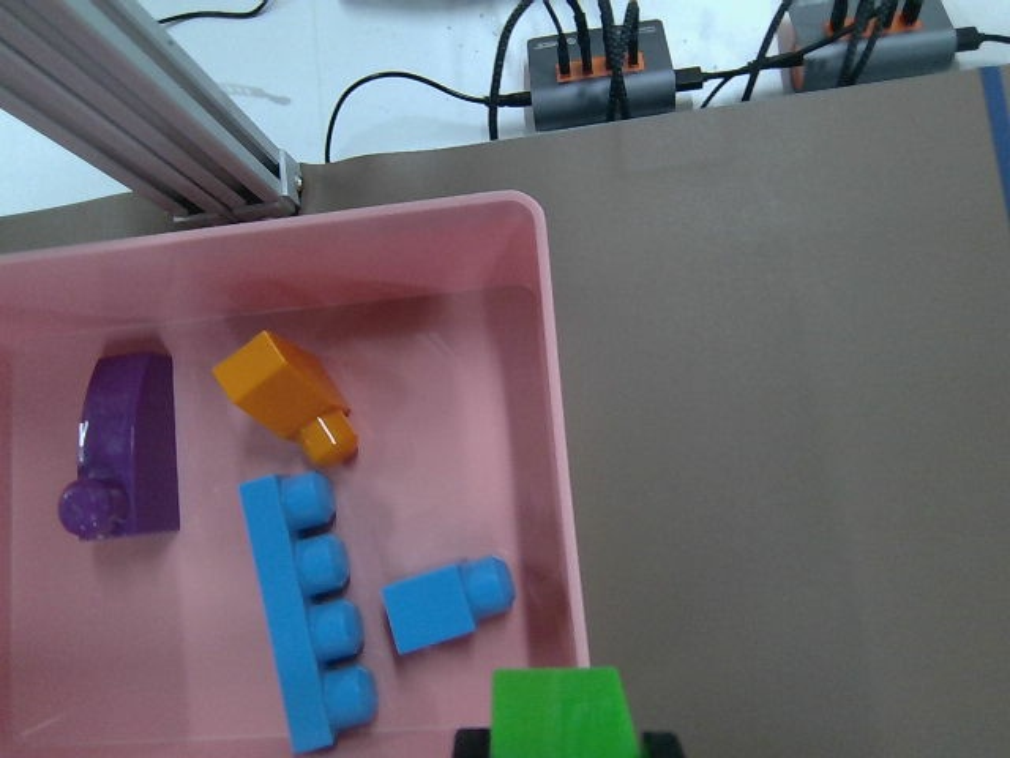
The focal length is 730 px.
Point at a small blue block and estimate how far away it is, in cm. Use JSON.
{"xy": [436, 607], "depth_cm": 33.8}
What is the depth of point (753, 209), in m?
0.378
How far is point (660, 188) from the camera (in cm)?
38.5
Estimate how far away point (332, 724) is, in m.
0.341
